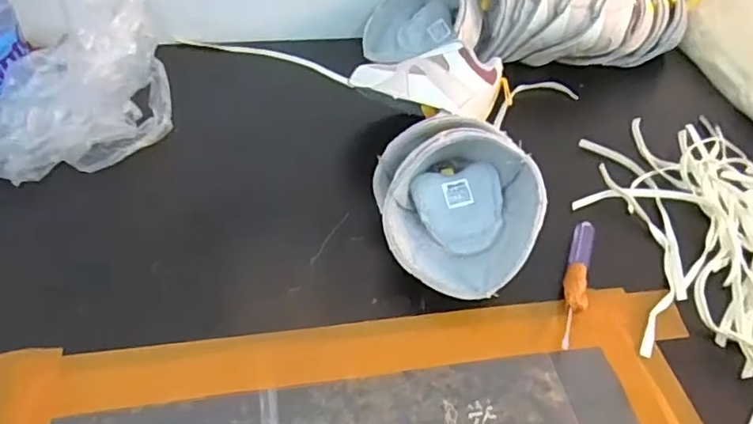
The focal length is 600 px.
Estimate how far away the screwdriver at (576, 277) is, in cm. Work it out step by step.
Edge pixels: (583, 221), (568, 348)
Actual size across the line of sight ≈ 9.5 cm
Apparent size = √((583 - 568)² + (348 - 221)²) = 128 px
Distance = focal length · actual size / apparent size = 600 · 9.5 / 128 = 44.5 cm
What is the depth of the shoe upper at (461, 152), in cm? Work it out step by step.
Edge pixels: (460, 116), (460, 299)
Actual size across the line of sight ≈ 13.6 cm
Apparent size = 299 - 116 = 183 px
Distance = focal length · actual size / apparent size = 600 · 13.6 / 183 = 44.6 cm
